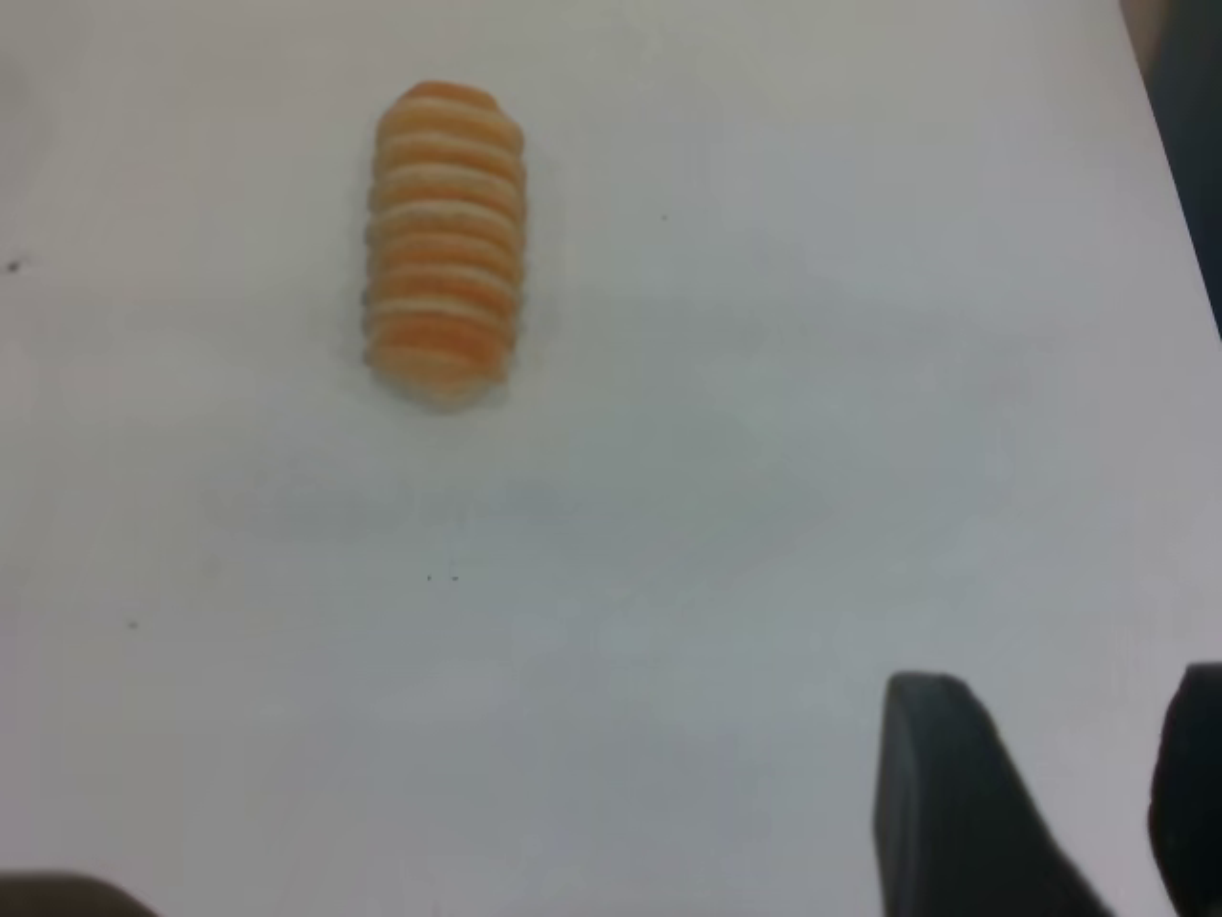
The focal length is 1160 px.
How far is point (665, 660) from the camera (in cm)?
43.0
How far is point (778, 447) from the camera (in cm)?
47.2
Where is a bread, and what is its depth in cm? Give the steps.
Pixel: (447, 195)
Edge pixels: (367, 242), (521, 246)
Apparent size = sqrt((521 - 367)^2 + (246 - 242)^2) = 154 px
Real size ≈ 6.2 cm
Depth = focal length * real size / apparent size = 1160 * 6.2 / 154 = 46.7 cm
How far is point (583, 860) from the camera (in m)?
0.398
